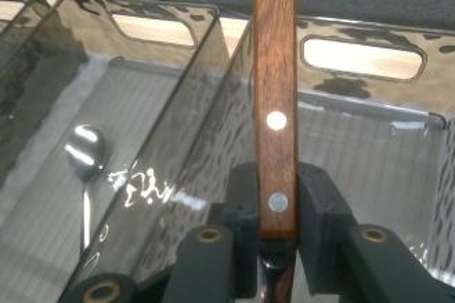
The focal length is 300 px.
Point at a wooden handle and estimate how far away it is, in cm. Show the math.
Location: (274, 17)
Opposite edges: (255, 119), (296, 119)
Apparent size = 296 - 255 = 41 px
Actual size ≈ 1.2 cm
Depth = focal length × actual size / apparent size = 300 × 1.2 / 41 = 8.8 cm
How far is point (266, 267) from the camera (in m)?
0.09
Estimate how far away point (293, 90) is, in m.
0.09
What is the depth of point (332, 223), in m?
0.07
